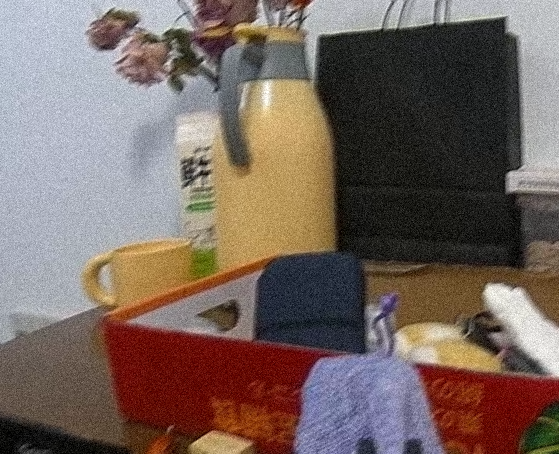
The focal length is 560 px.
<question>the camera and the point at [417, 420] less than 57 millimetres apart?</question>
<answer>no</answer>
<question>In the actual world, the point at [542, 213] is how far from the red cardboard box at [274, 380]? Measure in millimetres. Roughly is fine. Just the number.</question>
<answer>407</answer>
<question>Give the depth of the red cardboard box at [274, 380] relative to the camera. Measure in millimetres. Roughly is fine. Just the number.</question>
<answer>271</answer>
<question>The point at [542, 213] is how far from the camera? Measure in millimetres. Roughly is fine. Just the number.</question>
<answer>548</answer>
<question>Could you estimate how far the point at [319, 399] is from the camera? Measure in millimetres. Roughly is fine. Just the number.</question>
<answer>150</answer>
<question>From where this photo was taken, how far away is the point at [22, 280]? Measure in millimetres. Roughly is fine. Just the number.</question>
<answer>1287</answer>
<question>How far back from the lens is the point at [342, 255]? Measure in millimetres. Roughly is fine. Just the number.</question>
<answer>376</answer>
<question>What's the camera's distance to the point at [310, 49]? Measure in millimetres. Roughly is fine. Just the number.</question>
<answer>797</answer>
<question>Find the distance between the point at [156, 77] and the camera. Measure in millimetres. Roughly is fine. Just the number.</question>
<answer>722</answer>
